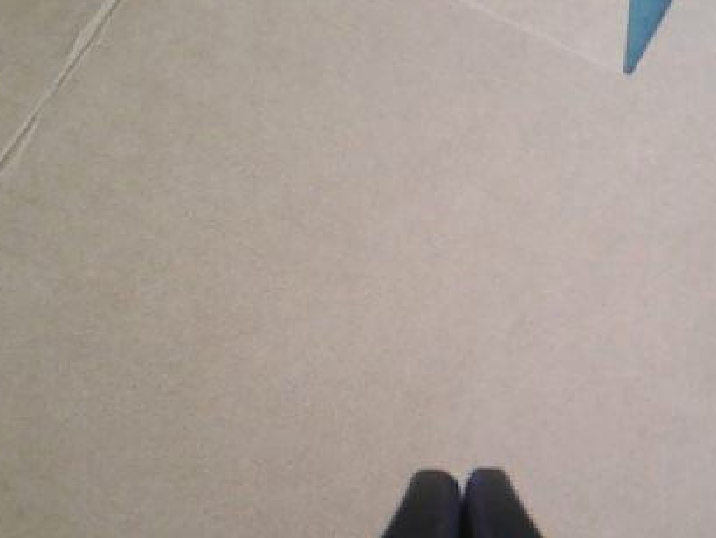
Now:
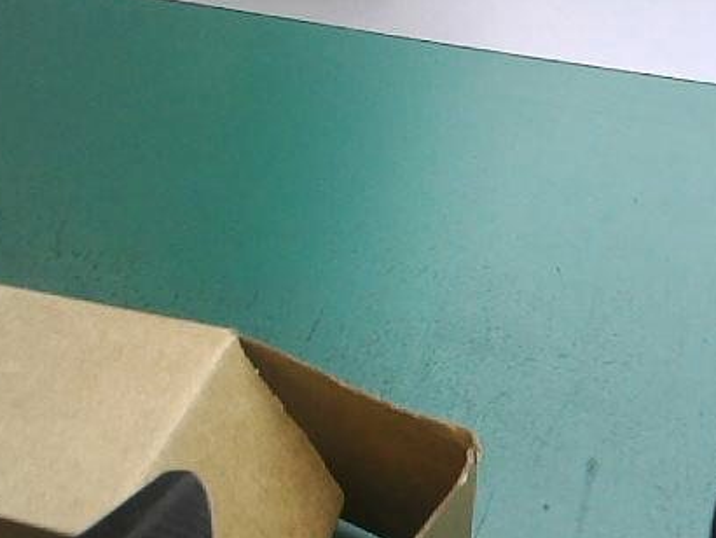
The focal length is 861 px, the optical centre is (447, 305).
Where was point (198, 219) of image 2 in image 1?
out of view
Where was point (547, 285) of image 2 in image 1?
out of view
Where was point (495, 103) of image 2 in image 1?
out of view
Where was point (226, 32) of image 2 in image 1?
out of view
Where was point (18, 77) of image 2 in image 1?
out of view
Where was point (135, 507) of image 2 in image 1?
on the gripper
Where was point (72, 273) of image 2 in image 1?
out of view
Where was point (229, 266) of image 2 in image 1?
out of view
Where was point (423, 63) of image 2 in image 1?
out of view
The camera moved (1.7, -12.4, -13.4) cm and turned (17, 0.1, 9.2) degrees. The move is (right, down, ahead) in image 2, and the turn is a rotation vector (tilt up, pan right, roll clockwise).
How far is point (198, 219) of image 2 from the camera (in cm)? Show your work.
Match in image 1: out of view, so can't triangulate
Depth ≈ 60.6 cm
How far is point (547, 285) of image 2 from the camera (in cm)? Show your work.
Match in image 1: out of view, so can't triangulate
Depth ≈ 58.1 cm
